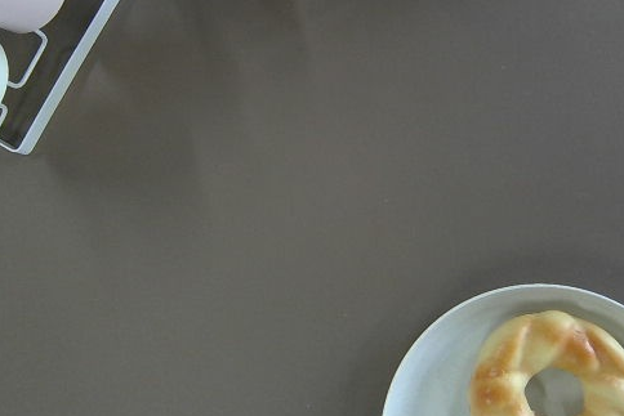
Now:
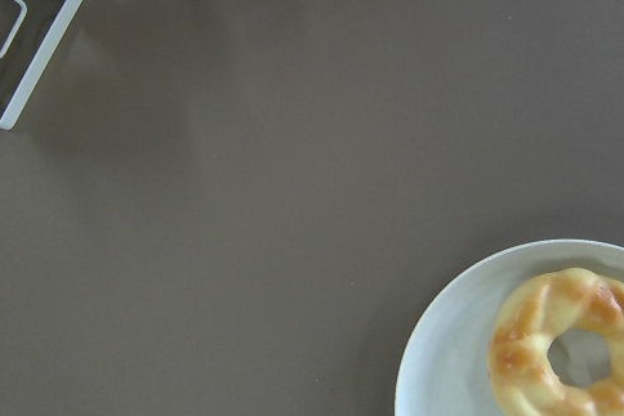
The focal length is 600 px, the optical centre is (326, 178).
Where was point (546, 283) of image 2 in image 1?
[525, 325]
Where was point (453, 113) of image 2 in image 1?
[446, 157]
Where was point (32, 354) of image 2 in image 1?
[43, 367]
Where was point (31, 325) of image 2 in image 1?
[42, 339]
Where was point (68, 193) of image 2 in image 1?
[81, 217]
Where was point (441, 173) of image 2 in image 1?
[433, 213]
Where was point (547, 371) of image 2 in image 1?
[523, 408]
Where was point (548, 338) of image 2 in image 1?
[525, 376]
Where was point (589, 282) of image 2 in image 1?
[566, 325]
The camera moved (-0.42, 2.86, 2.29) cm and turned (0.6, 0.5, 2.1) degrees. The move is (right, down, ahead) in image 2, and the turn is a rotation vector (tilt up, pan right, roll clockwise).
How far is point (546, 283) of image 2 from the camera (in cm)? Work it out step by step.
Same point in image 1: (525, 325)
Lens distortion: small
With the camera's turn undone = (525, 325) rotated by (-0.6, -0.5, -2.1) degrees = (525, 324)
Parallax in y = 324 − 283 = 41 px
Pixels from centre = 324 − 178 = 146 px
Depth = (focal length × move down − pixels from centre × move ahead) ÷ parallax = (600 × 2.86 − 146 × 2.29) ÷ 41 = (1716 − 334.34) ÷ 41 = 1381.66 ÷ 41 = 33.7 cm
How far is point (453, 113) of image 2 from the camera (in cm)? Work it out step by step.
Same point in image 1: (446, 157)
Lens distortion: small
With the camera's turn undone = (446, 157) rotated by (-0.6, -0.5, -2.1) degrees = (440, 159)
Parallax in y = 159 − 113 = 46 px
Pixels from centre = 159 − 178 = -19 px
Depth = (focal length × move down − pixels from centre × move ahead) ÷ parallax = (600 × 2.86 − (-19) × 2.29) ÷ 46 = (1716 − (-43.51)) ÷ 46 = 1759.51 ÷ 46 = 38.3 cm
